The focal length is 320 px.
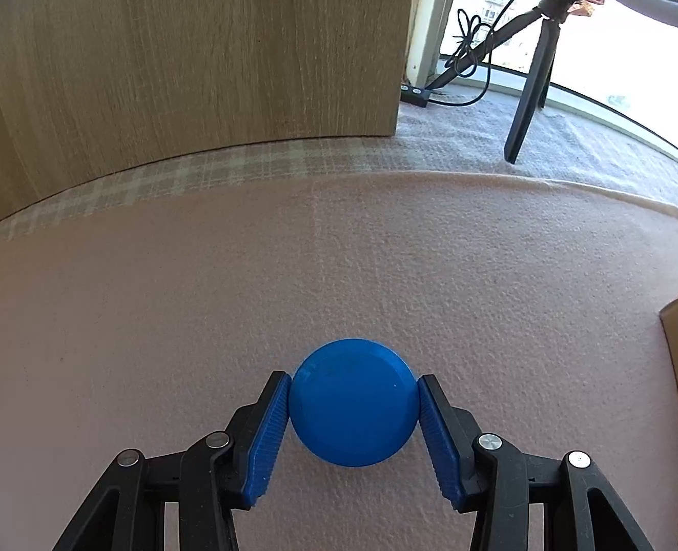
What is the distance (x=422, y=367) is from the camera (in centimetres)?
15.7

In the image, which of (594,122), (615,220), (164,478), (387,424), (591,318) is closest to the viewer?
(164,478)

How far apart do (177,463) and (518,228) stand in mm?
244

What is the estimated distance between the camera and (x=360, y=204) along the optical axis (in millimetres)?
210

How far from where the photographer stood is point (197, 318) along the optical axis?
0.167 metres

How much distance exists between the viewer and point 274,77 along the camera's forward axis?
7.92 inches

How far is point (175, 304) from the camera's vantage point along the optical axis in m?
0.171

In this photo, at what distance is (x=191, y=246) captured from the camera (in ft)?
0.628

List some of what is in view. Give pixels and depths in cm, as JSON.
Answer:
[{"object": "pink tabletop", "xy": [301, 265], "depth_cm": 18.6}]

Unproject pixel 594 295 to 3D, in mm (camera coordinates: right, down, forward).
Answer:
(194, 12, 183)

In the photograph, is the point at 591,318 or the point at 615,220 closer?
the point at 591,318

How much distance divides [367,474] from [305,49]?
270 millimetres

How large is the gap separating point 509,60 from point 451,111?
0.185 metres

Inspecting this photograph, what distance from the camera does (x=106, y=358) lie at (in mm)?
151

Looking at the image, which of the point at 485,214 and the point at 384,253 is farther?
the point at 485,214

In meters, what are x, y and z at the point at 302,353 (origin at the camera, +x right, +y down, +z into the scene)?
(-0.019, 0.040, 0.160)

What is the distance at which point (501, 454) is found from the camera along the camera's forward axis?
6.2 centimetres

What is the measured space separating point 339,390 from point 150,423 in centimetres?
11.4
